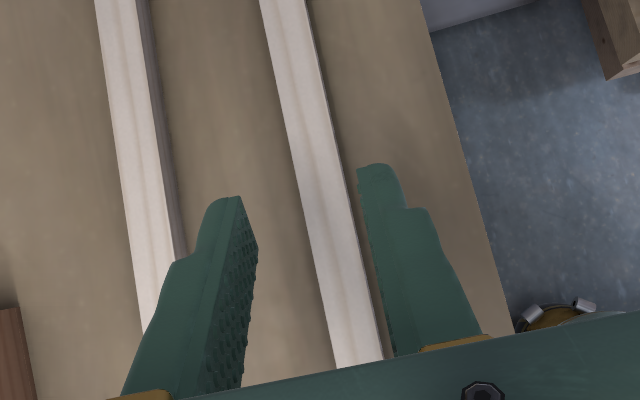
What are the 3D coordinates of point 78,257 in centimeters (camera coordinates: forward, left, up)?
(27.4, 13.0, -3.1)

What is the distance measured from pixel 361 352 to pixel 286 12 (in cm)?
16.7

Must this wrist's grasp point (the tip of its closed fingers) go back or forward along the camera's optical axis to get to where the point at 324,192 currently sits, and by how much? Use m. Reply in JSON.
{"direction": "forward", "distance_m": 0.090}

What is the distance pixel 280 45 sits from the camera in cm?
25.0

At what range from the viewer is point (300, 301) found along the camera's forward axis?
0.849ft

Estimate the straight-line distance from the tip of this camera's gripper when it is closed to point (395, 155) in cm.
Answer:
11.6

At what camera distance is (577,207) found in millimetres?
1027

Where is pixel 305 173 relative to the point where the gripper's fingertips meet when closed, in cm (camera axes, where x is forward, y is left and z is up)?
(9.2, 0.3, 1.6)

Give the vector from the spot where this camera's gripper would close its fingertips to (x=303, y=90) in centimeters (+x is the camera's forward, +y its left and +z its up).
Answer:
(9.4, 0.4, 5.6)

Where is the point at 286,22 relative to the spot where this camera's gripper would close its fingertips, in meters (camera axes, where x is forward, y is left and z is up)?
(0.097, 0.012, 0.090)

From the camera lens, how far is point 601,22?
2.780 ft

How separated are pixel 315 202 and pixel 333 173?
0.016 m

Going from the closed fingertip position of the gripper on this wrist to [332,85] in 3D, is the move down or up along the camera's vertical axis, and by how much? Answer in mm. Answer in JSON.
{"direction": "up", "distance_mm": 62}

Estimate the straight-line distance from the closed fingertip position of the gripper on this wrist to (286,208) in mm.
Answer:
111

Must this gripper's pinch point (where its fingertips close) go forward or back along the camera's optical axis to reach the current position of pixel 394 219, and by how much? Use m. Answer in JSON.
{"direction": "back", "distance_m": 0.037}

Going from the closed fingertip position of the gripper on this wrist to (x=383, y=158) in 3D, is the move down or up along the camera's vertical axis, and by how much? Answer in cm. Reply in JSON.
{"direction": "up", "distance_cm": 2.4}

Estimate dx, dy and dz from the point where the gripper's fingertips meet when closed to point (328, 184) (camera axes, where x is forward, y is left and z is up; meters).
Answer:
(0.090, -0.008, 0.010)

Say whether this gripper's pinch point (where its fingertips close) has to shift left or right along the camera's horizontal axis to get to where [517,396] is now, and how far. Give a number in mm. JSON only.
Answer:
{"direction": "right", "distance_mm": 26}

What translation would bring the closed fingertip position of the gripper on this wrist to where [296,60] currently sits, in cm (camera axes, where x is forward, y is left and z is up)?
(9.6, 0.7, 7.1)
